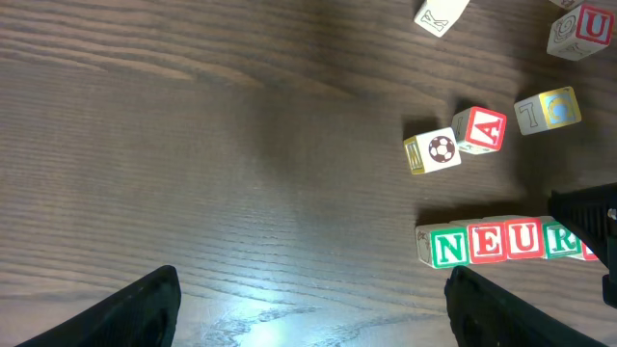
Suppose the yellow-edged cube at (548, 109) stays put and the football-picture cube at (434, 151) gets nudged toward it. Seen from the camera, does the football-picture cube at (434, 151) slide left or right?
=> right
If a tool sweeps the football-picture cube at (434, 151) rightward in the camera image, does the football-picture cube at (434, 151) get closer to the yellow-edged cube at (548, 109)?
=> yes
